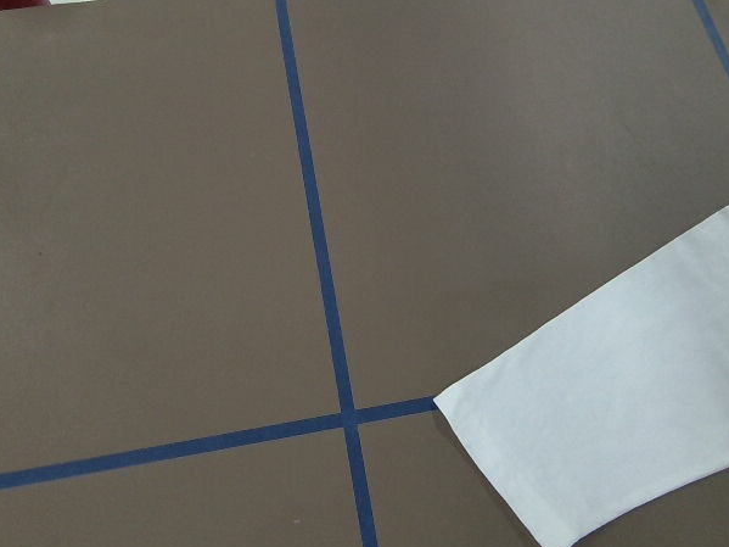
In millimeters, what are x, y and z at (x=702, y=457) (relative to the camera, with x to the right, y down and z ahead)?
(241, 131, 402)

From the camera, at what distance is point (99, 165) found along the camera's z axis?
453 mm

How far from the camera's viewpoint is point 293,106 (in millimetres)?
482

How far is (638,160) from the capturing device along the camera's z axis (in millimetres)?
483

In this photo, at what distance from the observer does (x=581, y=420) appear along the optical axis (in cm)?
40.6

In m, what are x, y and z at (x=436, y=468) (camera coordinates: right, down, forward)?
(0.050, 0.135, 0.391)

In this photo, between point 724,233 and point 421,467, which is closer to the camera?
point 421,467

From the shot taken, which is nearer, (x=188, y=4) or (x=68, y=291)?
(x=68, y=291)

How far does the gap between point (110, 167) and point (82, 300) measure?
0.364 feet

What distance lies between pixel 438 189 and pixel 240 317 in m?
0.188

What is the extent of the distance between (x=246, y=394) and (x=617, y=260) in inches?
12.00

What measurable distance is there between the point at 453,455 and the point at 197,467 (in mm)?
175

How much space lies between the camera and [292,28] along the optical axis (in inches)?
20.02

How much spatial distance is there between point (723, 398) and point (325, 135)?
0.368 m

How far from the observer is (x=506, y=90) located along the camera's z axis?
499 mm

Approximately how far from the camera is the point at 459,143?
479 mm

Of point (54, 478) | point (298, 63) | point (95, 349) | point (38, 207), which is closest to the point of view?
point (54, 478)

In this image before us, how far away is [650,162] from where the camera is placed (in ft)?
1.584

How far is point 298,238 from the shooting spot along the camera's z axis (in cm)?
44.2

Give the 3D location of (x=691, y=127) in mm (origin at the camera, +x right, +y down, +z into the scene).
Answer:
(288, -129, 498)

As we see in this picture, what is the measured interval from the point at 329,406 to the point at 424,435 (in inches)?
2.75

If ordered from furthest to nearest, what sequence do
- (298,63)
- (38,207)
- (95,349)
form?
(298,63) → (38,207) → (95,349)
